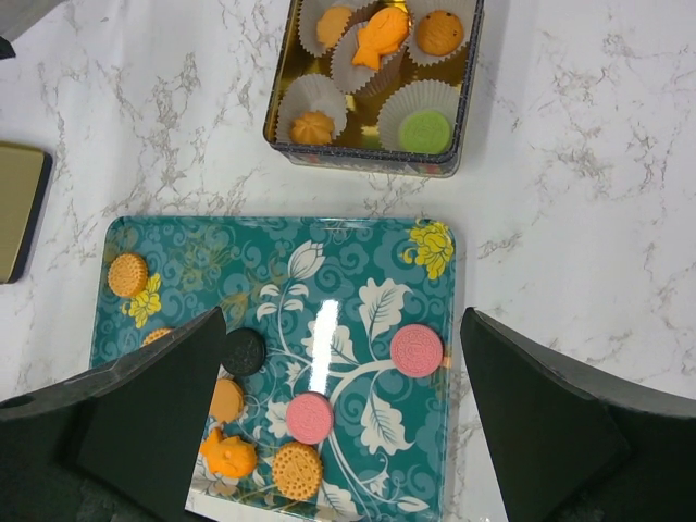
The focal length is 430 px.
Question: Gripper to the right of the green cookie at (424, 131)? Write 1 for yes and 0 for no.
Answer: 0

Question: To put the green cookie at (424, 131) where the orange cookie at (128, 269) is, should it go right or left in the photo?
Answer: left

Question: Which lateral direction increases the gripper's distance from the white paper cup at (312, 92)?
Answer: right

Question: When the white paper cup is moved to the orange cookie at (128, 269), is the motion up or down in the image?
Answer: down

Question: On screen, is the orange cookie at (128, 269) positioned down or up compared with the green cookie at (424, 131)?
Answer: down

